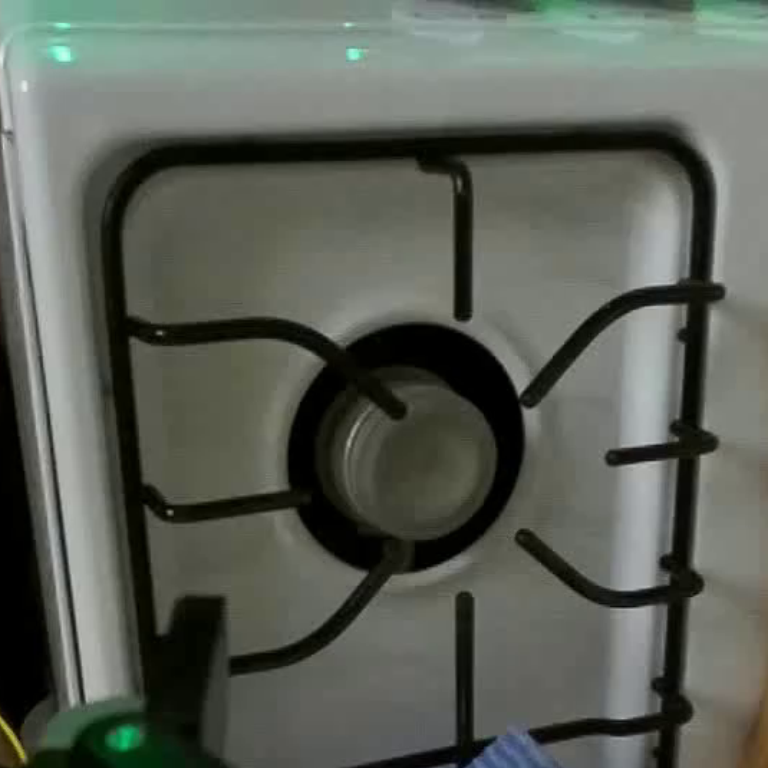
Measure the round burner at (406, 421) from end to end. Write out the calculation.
True size ~ 8.2 cm
Opposite edges: (406, 323), (406, 540)
Size in pixels = 540 - 323 = 217 px
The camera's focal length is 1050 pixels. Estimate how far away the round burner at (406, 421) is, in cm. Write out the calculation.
Depth = focal length * true size / size in pixels = 1050 * 8.2 / 217 = 39.7 cm
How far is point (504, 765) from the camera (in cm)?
40.3
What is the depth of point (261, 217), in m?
0.366
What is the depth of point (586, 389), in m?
0.429
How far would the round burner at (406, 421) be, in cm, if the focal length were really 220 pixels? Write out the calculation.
Depth = focal length * true size / size in pixels = 220 * 8.2 / 217 = 8.3 cm
